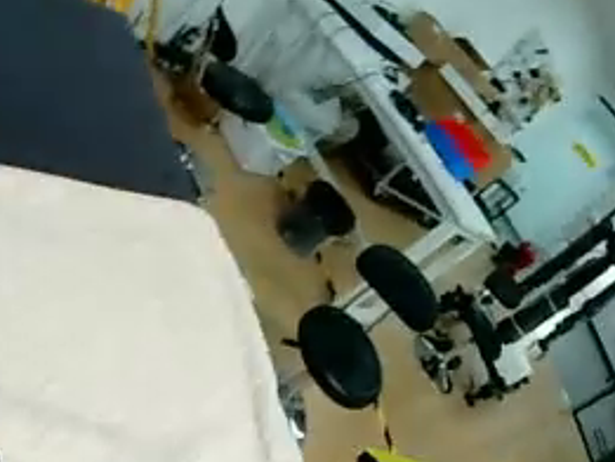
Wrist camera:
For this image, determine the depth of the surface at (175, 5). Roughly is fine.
about 7 ft
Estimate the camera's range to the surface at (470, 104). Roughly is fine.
about 8 ft
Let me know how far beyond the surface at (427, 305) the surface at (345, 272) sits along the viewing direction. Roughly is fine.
about 3 ft
